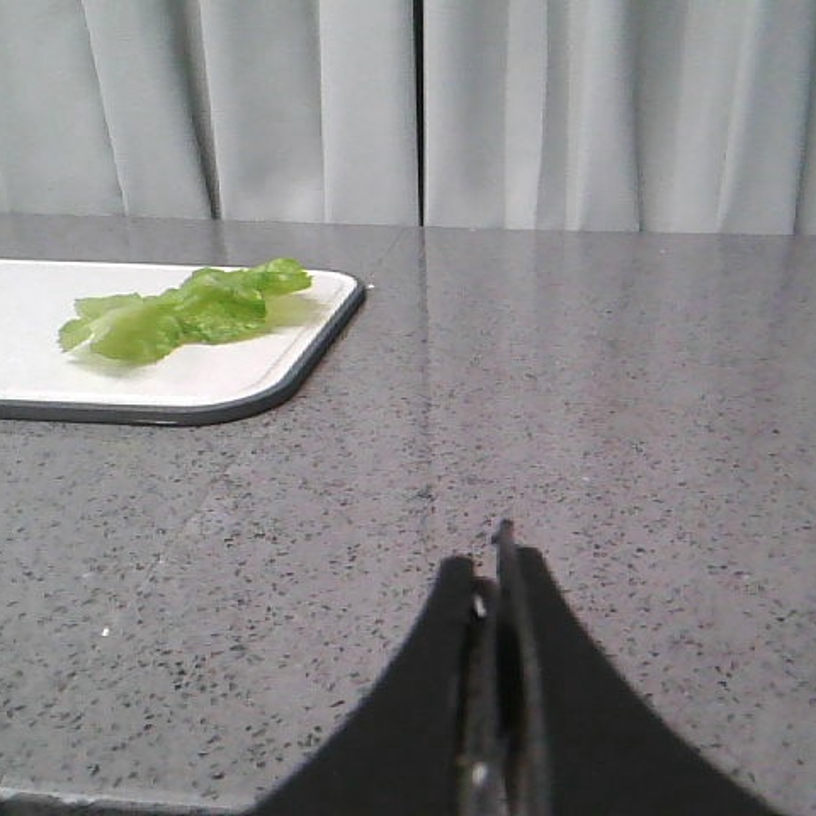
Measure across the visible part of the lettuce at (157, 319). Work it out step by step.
Actual size: about 13.8 cm
Opposite edges: (60, 344), (309, 281)
Size in pixels = sqrt((309 - 60)^2 + (344 - 281)^2) = 257 px
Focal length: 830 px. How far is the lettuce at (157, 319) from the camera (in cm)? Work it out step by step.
Distance from the camera = focal length * actual size / size in pixels = 830 * 13.8 / 257 = 44.6 cm
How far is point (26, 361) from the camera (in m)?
0.438
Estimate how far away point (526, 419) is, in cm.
39.5
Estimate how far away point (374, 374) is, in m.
0.441
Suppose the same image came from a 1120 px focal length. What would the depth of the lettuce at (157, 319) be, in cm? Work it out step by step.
Distance from the camera = focal length * actual size / size in pixels = 1120 * 13.8 / 257 = 60.1 cm
